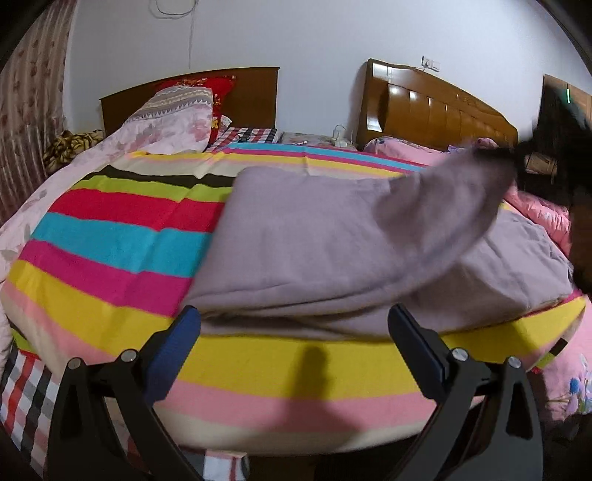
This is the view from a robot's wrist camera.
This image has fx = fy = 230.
- Which of point (163, 139) or point (182, 78) is the shorter distance from the camera?
= point (163, 139)
- Point (397, 140) — depth, in mm? Leave out the unit.
= 1305
- Estimate depth: point (409, 391). (Unit: mm) Leave out the unit.
= 118
- So how far away from us is point (408, 137) in this picture, in mm? Leave out the unit.
= 1385
- From the camera, how far is point (230, 140), in mm? Leave out the unit.
= 1191
- Quick check: how far is point (405, 132) from point (182, 78), in mm? Leave out the unit.
= 1646
